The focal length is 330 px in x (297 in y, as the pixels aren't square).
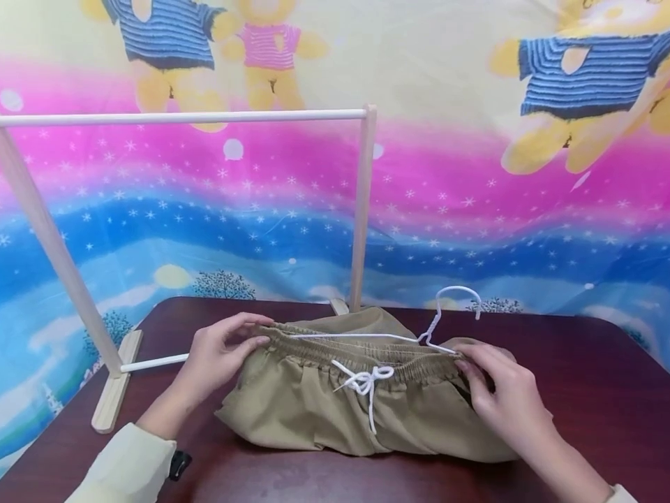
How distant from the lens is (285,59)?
1.561 feet

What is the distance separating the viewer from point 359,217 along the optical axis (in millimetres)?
511

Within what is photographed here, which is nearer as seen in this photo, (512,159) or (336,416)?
(336,416)

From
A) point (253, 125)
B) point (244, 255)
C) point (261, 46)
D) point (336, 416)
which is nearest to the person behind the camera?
point (336, 416)

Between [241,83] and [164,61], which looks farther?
[241,83]

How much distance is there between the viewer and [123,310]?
2.104ft

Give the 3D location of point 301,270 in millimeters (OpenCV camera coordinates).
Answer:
(-72, 44, 701)

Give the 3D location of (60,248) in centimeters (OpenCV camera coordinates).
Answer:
(-34.8, -0.4, 40.4)

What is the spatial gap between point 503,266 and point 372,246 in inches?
11.24

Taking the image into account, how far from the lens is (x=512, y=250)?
641 mm

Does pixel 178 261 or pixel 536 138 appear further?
pixel 178 261

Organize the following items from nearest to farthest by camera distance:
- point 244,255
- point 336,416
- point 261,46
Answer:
point 336,416, point 261,46, point 244,255

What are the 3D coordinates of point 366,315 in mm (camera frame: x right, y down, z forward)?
(59, 132, 615)

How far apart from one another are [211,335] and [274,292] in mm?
332

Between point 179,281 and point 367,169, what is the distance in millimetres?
519

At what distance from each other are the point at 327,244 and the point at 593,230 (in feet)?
1.648

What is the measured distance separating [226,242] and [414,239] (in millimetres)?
366

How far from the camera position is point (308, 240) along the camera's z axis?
2.227 feet

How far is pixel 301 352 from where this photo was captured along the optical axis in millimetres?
452

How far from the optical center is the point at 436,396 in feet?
1.394

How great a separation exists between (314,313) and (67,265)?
0.498 metres

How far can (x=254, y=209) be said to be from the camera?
24.02 inches

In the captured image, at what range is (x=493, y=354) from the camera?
1.231 ft
